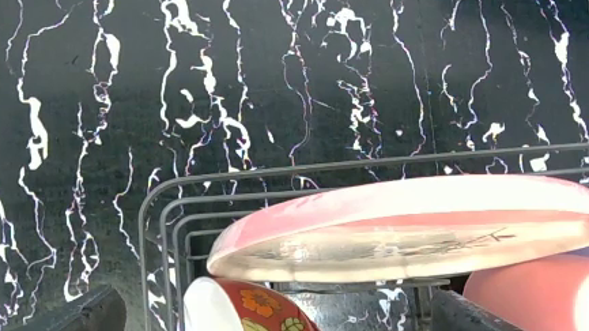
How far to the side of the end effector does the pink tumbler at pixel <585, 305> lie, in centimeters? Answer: Right 16.2 cm.
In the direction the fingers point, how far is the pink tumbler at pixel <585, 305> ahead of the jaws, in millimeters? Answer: 71 mm.
